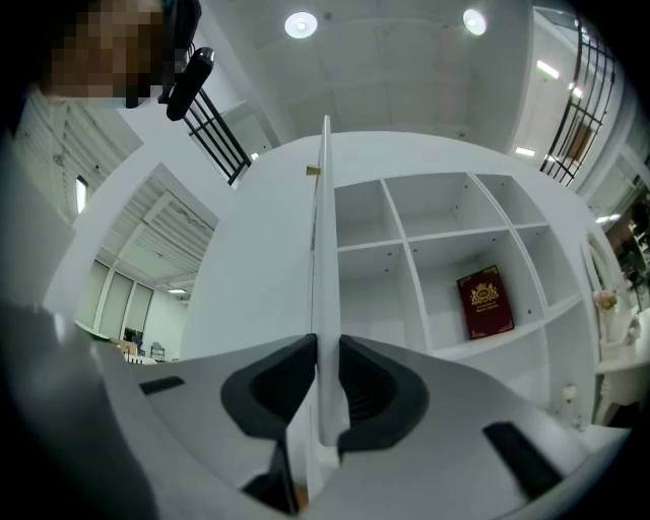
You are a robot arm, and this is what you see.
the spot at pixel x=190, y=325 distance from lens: 83.0 cm.
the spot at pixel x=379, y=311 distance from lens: 56.8 cm.
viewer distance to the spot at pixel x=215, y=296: 88.4 cm.
